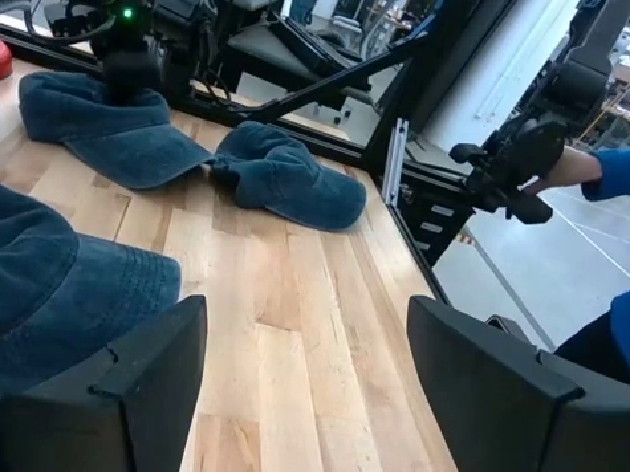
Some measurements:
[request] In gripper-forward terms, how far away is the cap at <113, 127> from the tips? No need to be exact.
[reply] 400 mm
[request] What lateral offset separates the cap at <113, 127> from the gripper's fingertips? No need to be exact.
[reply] 189 mm to the left
